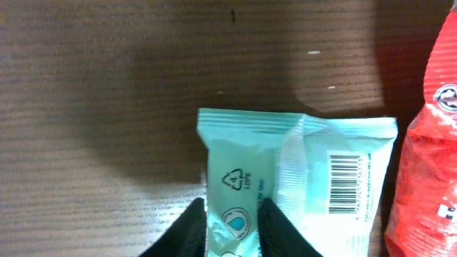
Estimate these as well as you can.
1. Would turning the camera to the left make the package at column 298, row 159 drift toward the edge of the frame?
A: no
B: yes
B
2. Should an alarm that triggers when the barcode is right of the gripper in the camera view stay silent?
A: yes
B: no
B
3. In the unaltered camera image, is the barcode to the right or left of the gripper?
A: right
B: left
A
